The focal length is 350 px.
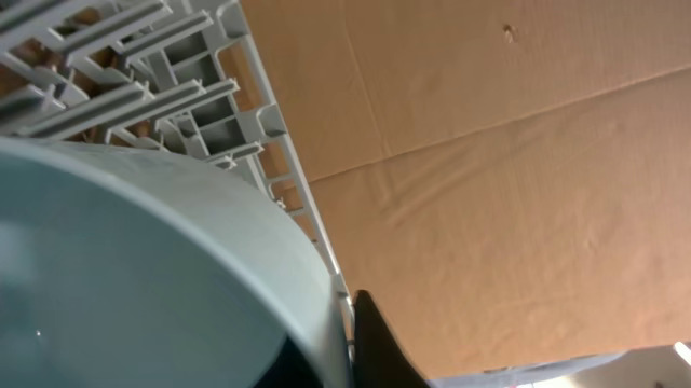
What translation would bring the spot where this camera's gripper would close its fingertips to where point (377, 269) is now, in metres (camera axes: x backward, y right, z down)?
(-0.470, 0.057, 0.091)

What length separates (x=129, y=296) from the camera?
11.5 centimetres

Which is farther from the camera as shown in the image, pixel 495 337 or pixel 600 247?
pixel 495 337

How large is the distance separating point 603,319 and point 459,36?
481 millimetres

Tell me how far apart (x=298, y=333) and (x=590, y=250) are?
0.58 m

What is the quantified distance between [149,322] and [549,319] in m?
0.60

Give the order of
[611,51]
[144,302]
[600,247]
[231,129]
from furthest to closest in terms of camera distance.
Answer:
1. [600,247]
2. [611,51]
3. [231,129]
4. [144,302]

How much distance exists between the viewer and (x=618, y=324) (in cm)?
53.7

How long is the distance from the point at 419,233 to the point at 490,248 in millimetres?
109

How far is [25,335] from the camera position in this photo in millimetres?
110

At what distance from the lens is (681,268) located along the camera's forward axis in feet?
1.63

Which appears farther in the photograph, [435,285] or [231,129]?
[435,285]

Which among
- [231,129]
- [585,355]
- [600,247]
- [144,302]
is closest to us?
[144,302]

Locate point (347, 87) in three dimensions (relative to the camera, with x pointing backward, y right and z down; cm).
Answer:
(-48.4, 0.7, -14.4)

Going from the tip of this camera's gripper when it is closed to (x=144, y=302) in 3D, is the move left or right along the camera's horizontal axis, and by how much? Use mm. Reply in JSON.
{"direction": "left", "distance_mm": 66}

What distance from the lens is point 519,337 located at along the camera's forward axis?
0.57 metres

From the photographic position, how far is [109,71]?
242 millimetres

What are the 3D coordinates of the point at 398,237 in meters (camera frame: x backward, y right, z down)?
(-0.542, 0.088, 0.070)

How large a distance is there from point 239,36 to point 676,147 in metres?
0.55

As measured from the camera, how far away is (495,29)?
43.9cm

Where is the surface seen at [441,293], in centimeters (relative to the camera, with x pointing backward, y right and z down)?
(-56.2, 15.9, 16.3)

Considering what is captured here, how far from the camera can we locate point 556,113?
0.46 meters

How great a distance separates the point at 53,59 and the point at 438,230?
1.553 feet

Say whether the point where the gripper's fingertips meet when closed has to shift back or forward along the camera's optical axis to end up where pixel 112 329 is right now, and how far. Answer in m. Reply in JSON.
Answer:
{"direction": "forward", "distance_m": 0.022}

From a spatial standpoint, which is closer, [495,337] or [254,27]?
[254,27]

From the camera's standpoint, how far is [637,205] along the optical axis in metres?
0.48

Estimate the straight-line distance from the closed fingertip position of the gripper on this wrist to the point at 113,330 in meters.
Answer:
0.08
